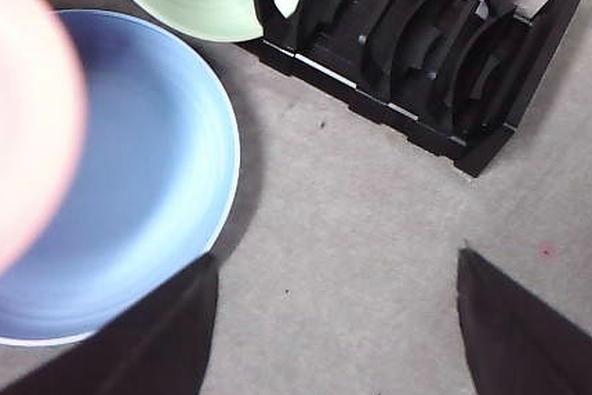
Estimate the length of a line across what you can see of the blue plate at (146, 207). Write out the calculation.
True span ~ 18.3 cm
Edge pixels: (54, 343), (173, 37)
Span in the image = sqrt((173 - 54)**2 + (343 - 37)**2) = 328 px
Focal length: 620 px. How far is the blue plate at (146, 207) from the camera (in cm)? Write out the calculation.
Depth = focal length * true span / span in the image = 620 * 18.3 / 328 = 34.6 cm
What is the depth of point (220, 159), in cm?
37.4
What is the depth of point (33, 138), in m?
0.33
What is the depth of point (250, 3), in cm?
39.6
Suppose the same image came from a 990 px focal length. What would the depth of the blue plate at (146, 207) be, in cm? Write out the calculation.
Depth = focal length * true span / span in the image = 990 * 18.3 / 328 = 55.2 cm
